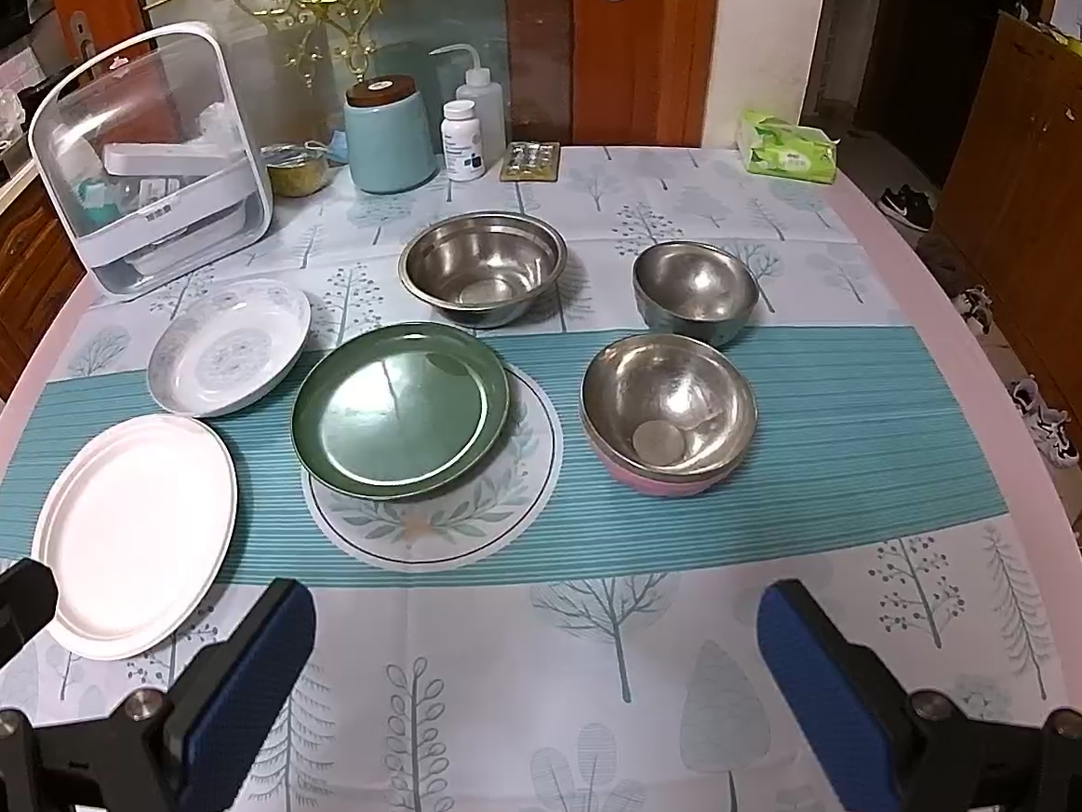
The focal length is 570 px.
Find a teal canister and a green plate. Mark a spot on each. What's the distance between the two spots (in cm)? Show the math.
Teal canister: pixel (392, 156), depth ≈ 62.5 cm
Green plate: pixel (402, 409), depth ≈ 44.6 cm
Difference in the image plane ≈ 32.1 cm
Depth difference = 62.5 − 44.6 = 17.9 cm
Straight-line distance = √(difference in the image plane² + depth difference²) = √(32.1² + 17.9²) = 36.8 cm
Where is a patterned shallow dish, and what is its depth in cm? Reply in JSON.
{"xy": [232, 346], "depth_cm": 50.1}
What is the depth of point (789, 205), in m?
0.641
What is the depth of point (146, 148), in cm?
46.8
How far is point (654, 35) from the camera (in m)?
0.617
